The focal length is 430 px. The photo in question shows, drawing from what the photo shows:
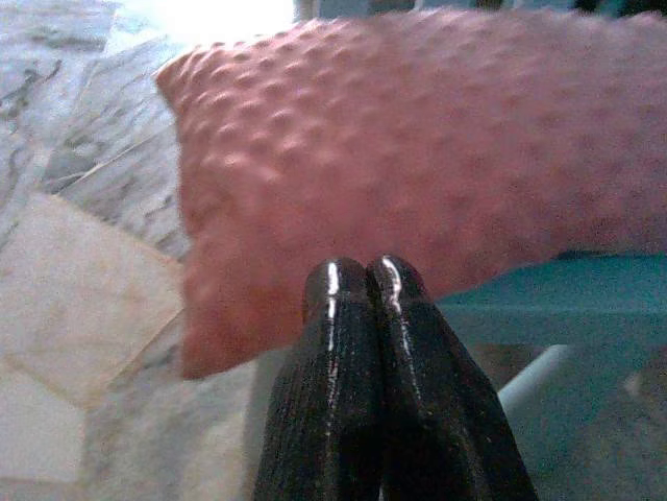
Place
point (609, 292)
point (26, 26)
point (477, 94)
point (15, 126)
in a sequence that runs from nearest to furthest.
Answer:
1. point (477, 94)
2. point (609, 292)
3. point (15, 126)
4. point (26, 26)

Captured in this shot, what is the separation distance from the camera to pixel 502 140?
21.0cm

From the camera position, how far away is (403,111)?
0.219m

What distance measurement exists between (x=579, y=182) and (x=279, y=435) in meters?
0.209

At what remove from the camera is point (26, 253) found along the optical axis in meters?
0.629

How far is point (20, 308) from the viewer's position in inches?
22.49

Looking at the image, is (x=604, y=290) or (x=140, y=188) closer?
(x=604, y=290)

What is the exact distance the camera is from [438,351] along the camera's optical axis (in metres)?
0.065

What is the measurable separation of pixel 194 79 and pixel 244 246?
0.463 feet

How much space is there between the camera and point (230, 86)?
0.823 ft

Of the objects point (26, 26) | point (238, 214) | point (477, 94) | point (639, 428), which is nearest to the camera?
point (238, 214)

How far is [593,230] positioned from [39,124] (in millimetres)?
977

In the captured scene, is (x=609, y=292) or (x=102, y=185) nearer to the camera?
(x=609, y=292)

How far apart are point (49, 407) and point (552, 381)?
54.9cm

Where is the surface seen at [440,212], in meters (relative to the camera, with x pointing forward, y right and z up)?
(0.199, 0.050, 0.019)

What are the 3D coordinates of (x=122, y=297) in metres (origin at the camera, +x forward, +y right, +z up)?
(0.595, -0.302, -0.064)

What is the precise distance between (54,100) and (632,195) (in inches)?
41.02

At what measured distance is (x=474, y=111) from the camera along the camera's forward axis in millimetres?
218

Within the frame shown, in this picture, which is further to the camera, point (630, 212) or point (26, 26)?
point (26, 26)

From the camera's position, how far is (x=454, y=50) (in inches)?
9.87

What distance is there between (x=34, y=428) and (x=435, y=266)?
51.4 cm

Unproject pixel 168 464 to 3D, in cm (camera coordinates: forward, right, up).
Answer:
(45.9, -18.3, -23.2)

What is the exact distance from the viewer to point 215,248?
7.66 inches
